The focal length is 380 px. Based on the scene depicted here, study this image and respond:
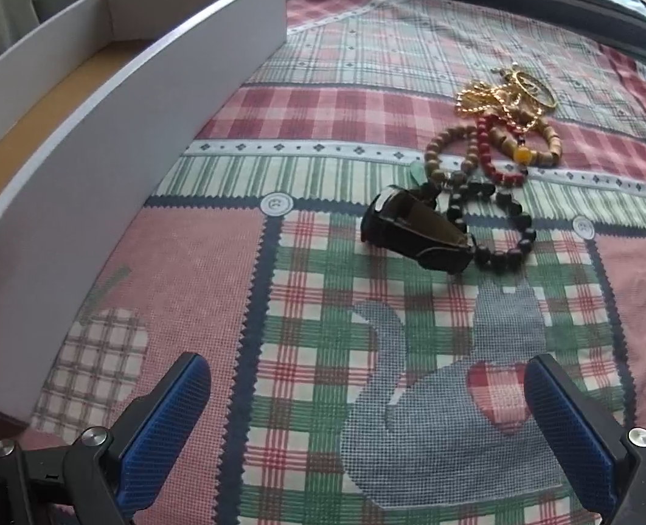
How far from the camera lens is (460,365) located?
7.77 inches

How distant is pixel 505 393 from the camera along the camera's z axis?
0.601ft

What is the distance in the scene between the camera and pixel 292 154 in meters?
0.29

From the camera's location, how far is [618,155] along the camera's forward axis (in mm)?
303

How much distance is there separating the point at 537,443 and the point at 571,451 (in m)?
0.12

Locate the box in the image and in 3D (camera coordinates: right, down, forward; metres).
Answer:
[83,163], at (-0.145, -0.057, 0.186)

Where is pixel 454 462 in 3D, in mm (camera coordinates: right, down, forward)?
(64, 103, 164)

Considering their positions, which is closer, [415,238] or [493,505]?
[493,505]

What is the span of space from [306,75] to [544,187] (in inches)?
10.23

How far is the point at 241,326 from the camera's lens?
0.687 feet

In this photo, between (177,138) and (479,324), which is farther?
(177,138)

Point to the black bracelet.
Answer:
[495,226]

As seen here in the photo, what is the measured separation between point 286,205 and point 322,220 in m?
0.03

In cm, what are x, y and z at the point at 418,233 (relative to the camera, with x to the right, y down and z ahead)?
(5.4, -1.6, 21.0)

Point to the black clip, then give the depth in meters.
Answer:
[417, 232], 0.212 meters

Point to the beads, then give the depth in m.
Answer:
(489, 143), 0.301 m

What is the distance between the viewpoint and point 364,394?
0.615 feet

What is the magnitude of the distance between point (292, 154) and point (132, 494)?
0.26 m

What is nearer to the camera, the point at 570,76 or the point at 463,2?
the point at 570,76

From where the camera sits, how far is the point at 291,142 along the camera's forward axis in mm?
296

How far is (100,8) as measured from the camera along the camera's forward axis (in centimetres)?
38.1
